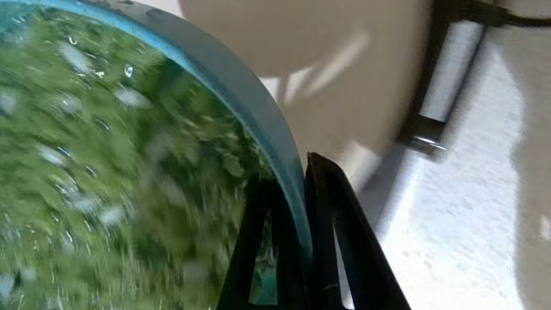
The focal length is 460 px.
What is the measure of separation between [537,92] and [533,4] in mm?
58

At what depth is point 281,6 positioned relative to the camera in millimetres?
318

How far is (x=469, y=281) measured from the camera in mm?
358

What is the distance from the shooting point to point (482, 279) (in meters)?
0.356

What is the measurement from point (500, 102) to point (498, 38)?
1.72 inches

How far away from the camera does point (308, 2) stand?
31.4 centimetres

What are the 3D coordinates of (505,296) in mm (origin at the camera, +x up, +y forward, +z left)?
(-110, 355, -178)

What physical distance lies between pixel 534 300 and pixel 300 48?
261 millimetres

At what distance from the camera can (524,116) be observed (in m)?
0.331

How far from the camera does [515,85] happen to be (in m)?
0.328

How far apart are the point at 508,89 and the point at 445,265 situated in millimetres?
139

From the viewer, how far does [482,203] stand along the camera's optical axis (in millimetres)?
347

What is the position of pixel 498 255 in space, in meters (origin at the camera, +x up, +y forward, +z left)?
(-0.077, 0.351, -0.169)

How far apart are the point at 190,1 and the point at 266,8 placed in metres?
0.054

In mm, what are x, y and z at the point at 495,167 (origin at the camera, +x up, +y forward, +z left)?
(-9, 342, -160)

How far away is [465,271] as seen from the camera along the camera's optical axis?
0.358m

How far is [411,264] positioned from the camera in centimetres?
36.4

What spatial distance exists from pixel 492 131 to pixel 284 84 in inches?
6.07
